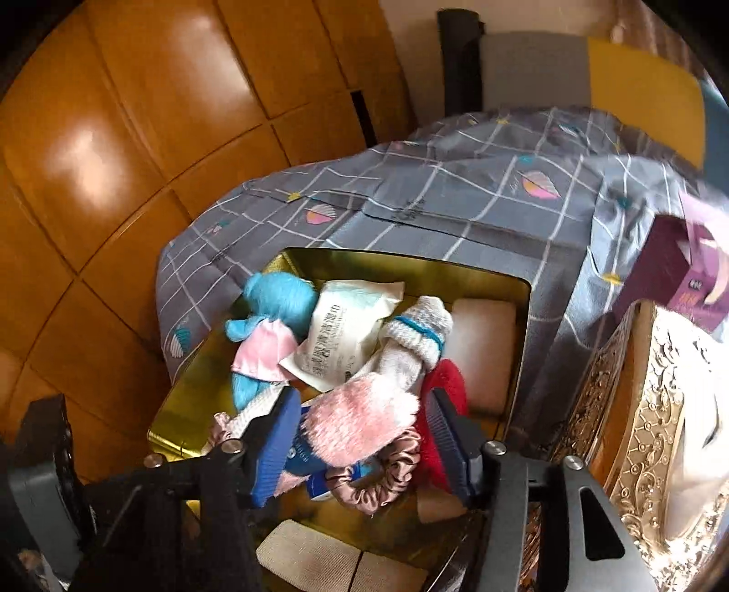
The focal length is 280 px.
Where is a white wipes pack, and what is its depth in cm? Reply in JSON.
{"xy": [342, 333], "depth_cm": 22.9}
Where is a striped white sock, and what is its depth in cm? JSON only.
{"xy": [415, 346], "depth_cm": 19.4}
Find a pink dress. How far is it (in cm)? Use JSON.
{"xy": [269, 328], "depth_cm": 24.7}
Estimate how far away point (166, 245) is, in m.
0.668
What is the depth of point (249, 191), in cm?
71.5
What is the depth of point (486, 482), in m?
0.062
